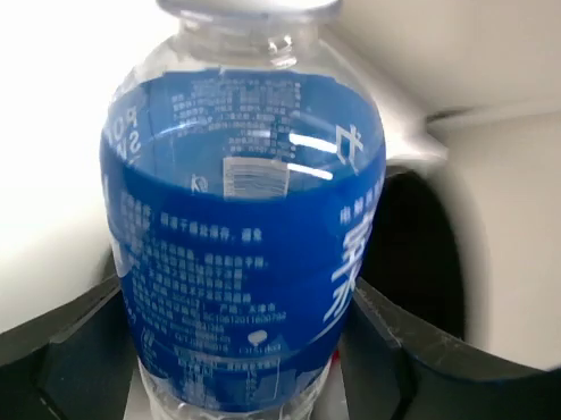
Q1. Distance from camera to point [527, 347]: does it exceed 2000 mm?
A1. No.

Q2. Tell me which of point [222, 143] and point [136, 10] is more distant from the lens.
A2. Point [136, 10].

Q3. Tell me how far into the scene point [105, 78] sits, measured from the camera.
A3. About 411 mm.

Q4. Point [455, 108] or point [185, 357]: which one is nearer the camera?
A4. Point [185, 357].

